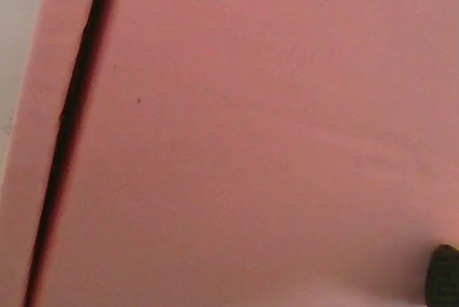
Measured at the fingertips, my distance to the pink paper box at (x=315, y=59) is 4.4cm.
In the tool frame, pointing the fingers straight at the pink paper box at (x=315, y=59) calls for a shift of 1.9cm to the right and 3.5cm up.
